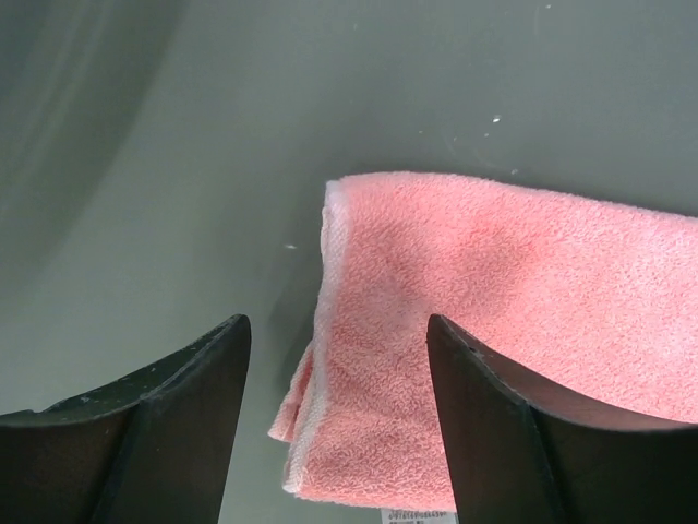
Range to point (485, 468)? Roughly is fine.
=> 9cm
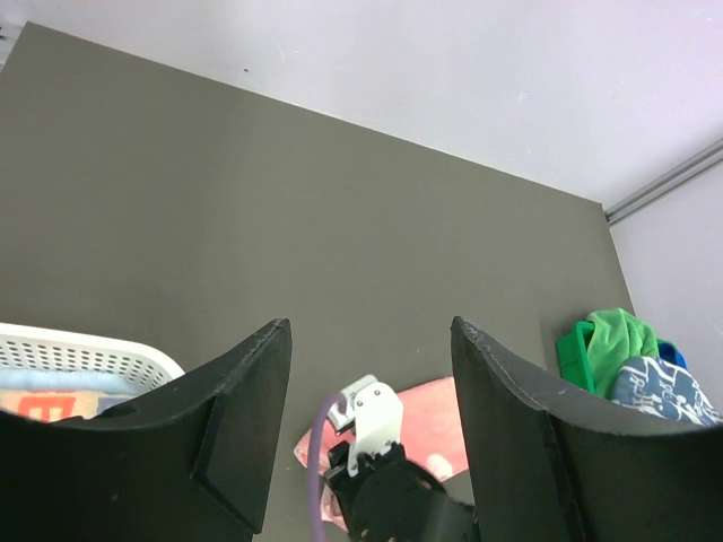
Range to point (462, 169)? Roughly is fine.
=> 85cm
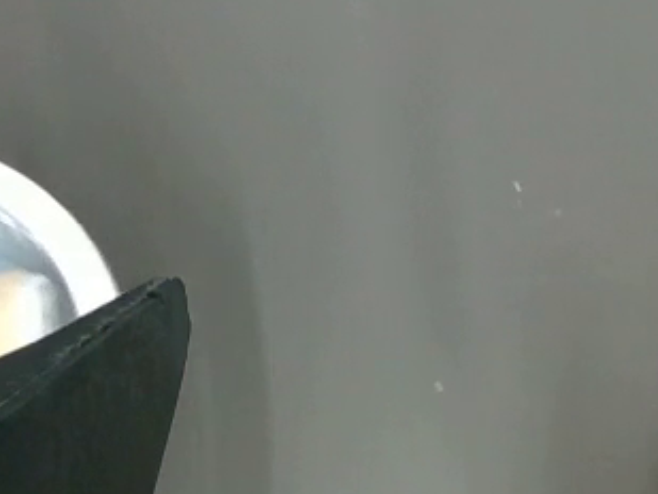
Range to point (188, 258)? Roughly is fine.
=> 35cm
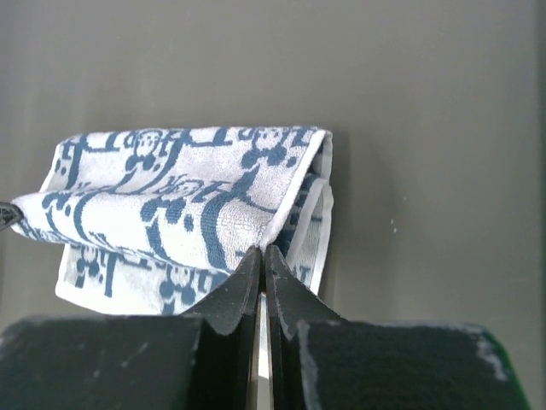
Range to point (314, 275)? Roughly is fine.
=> 20cm
